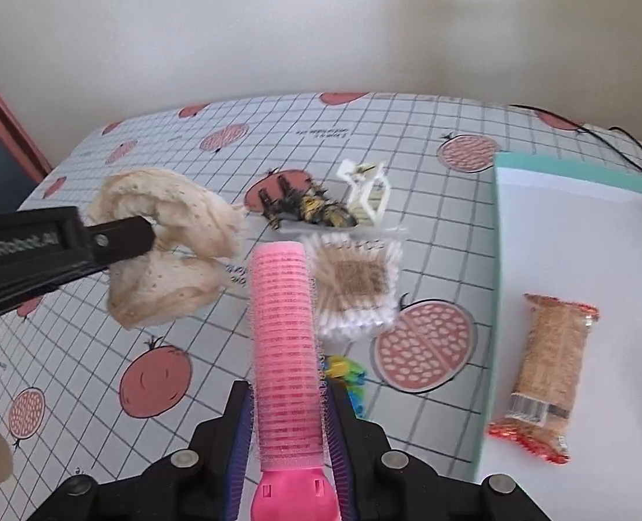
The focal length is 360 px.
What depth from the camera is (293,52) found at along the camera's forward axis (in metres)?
0.51

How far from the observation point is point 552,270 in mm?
221

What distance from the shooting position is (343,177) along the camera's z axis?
270 mm

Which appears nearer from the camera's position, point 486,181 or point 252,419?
point 252,419

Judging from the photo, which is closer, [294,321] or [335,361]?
[294,321]

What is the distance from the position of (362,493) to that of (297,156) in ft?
1.18

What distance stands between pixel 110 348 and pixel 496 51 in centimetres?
56.5

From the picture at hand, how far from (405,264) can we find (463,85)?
343 mm

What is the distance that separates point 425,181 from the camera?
12.21 inches

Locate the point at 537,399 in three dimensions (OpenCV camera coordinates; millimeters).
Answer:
(113, 67, 149)

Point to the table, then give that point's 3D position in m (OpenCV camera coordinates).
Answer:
(453, 400), at (0.079, 0.079, 0.187)

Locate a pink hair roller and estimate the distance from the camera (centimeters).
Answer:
(284, 353), 11.5 centimeters

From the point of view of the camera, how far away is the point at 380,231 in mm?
243

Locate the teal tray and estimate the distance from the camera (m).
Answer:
(494, 353), 0.175 m

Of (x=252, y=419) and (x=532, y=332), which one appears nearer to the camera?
(x=252, y=419)

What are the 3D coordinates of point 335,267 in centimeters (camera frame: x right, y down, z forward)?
(0.9, 0.5, 22.5)

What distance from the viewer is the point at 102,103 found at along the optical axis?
0.76m

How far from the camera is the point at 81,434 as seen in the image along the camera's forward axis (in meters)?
0.22

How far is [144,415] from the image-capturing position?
223mm

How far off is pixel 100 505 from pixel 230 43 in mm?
653
